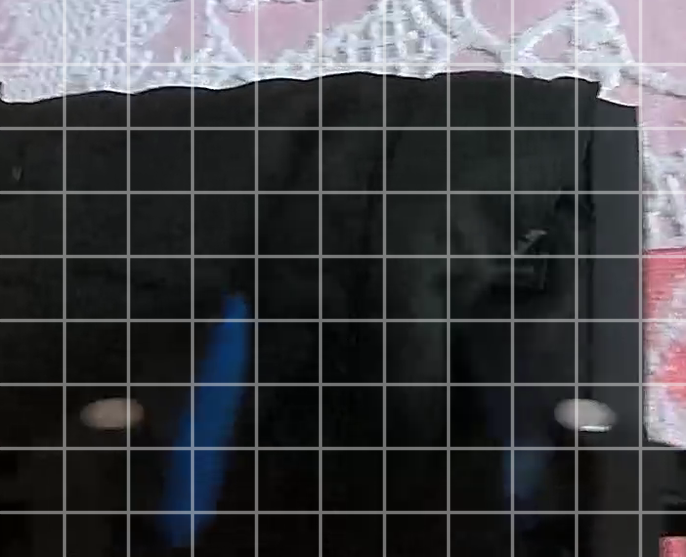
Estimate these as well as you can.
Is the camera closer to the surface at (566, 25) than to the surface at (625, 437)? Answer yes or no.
No
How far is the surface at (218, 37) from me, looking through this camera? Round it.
Relative to the camera, the surface at (218, 37) sits at a depth of 27 cm.
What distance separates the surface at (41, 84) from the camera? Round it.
The depth of the surface at (41, 84) is 32 cm.
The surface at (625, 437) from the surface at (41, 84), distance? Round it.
Measured in 3D, the distance from the surface at (625, 437) to the surface at (41, 84) is 35 cm.
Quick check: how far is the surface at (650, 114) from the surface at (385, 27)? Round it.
The real-world distance between the surface at (650, 114) and the surface at (385, 27) is approximately 11 cm.
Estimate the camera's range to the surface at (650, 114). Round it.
From the look of it, the surface at (650, 114) is 18 cm from the camera.
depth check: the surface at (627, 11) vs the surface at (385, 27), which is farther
Comparing how far the surface at (627, 11) and the surface at (385, 27) are from the camera, the farther is the surface at (385, 27).
